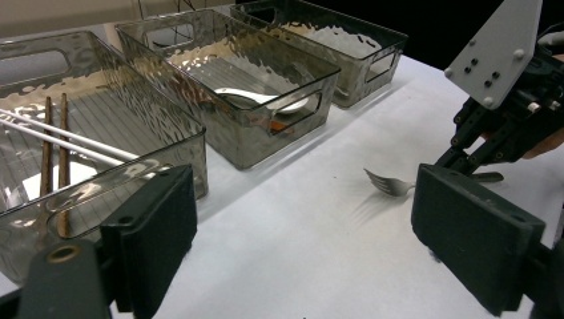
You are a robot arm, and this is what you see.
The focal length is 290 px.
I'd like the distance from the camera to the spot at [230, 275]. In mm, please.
The spot at [230, 275] sits about 223 mm away.

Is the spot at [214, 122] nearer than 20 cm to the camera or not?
no

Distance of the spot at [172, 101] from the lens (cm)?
Somewhere near 26 cm.

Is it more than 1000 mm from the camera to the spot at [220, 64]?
no

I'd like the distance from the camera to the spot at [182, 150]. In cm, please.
Maybe 22 cm.

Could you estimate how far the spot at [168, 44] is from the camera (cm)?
About 44 cm.

